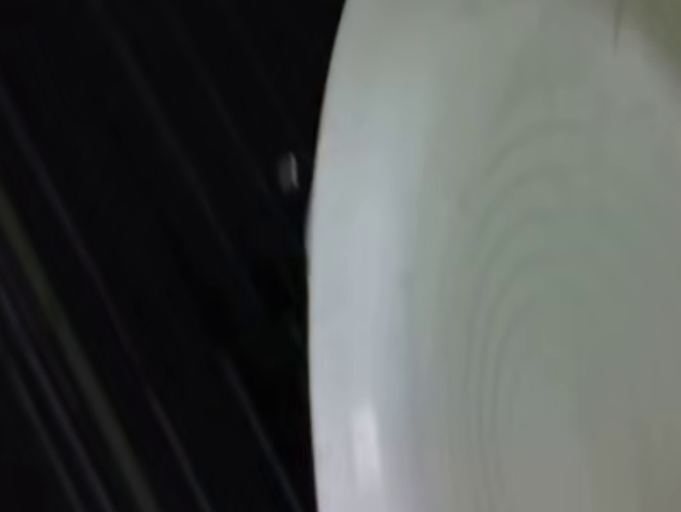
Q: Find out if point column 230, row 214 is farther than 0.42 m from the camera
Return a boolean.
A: True
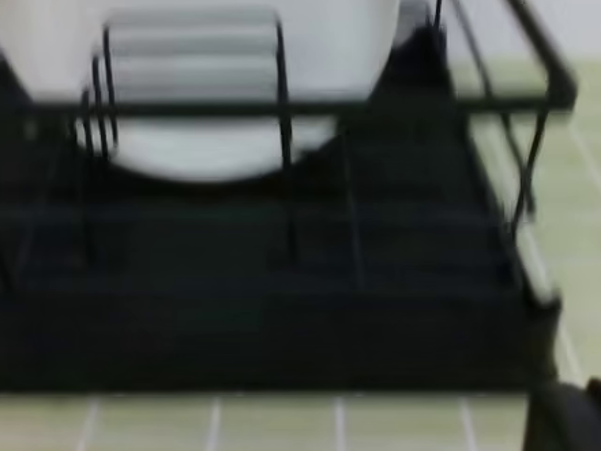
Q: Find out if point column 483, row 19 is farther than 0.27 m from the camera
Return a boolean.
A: True
